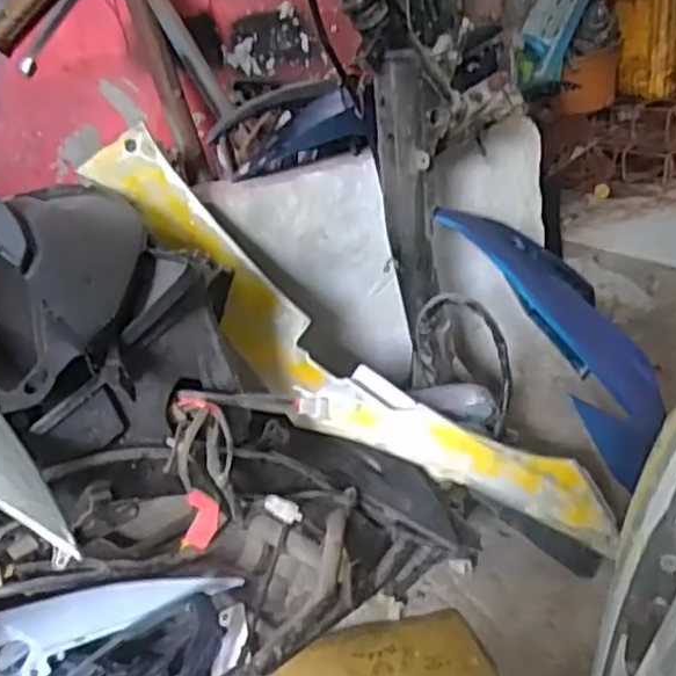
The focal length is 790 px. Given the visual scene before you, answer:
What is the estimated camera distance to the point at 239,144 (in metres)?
1.386

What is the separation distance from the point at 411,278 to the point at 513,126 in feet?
1.318

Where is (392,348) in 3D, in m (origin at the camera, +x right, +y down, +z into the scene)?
(0.091, 0.017, 1.310)

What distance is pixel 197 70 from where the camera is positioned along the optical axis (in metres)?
1.455

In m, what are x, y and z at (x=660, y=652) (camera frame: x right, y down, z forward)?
(0.244, 0.238, 0.592)

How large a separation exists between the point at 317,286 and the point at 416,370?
0.679 ft

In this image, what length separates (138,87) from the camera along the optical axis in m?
1.632

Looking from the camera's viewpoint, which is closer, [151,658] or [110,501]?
[110,501]

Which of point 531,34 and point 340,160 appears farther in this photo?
point 531,34

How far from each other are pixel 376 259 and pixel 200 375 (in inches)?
21.23

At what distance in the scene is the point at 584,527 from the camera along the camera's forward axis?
922 mm

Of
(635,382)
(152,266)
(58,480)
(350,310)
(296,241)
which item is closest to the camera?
(58,480)

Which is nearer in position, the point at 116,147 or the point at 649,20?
the point at 116,147

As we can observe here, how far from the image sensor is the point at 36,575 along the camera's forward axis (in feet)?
1.981

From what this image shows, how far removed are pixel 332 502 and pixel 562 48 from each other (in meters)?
1.514

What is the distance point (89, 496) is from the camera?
63.3 centimetres

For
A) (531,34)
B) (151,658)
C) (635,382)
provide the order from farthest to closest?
1. (531,34)
2. (635,382)
3. (151,658)

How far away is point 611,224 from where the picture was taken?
1.818m

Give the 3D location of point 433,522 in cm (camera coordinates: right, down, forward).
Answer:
(10.6, 20.5, 87.3)

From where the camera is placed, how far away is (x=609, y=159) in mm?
2061

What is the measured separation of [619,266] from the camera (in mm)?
1659

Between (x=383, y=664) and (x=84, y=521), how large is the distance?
1.337 feet

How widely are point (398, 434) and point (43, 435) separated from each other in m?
0.441
